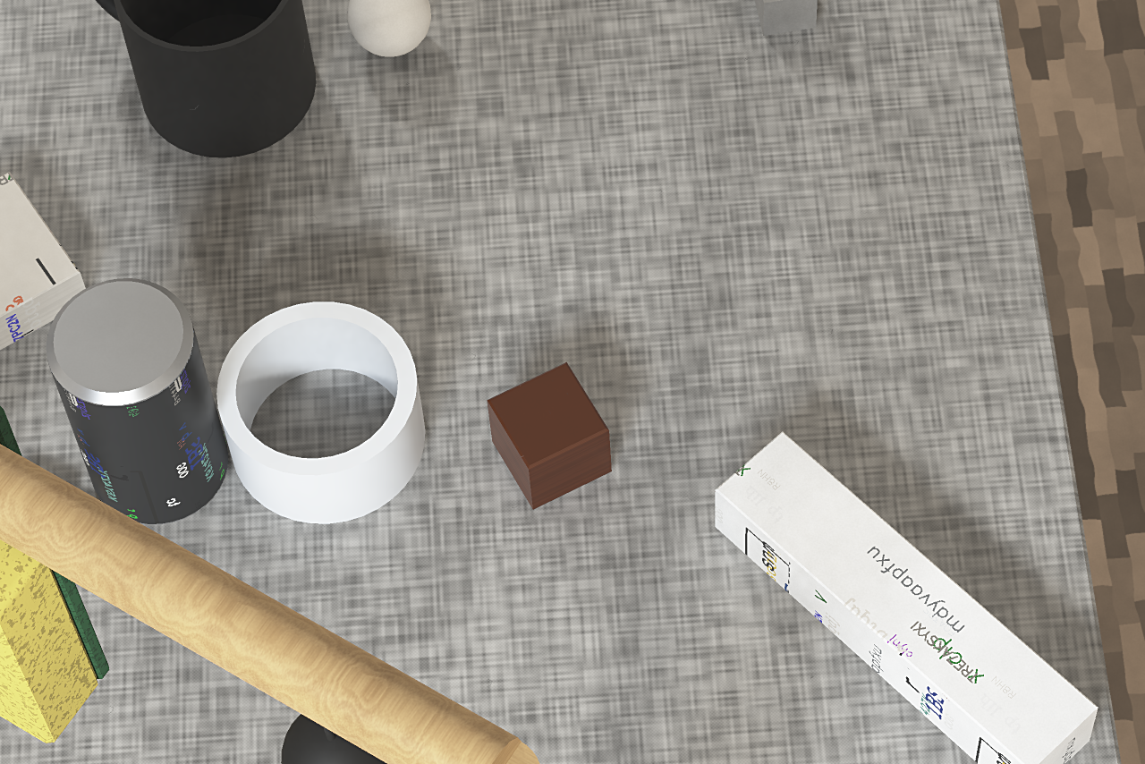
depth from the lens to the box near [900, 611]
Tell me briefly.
It's roughly 1.39 m from the lens.
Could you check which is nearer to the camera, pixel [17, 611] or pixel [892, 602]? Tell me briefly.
Should be pixel [17, 611].
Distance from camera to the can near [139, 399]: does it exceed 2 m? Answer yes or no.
no
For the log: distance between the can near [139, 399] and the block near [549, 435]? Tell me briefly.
approx 0.19 m
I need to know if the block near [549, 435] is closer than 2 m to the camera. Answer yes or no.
yes
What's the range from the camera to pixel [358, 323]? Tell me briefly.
About 1.47 m.
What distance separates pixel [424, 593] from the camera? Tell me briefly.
It's 1.45 m away.
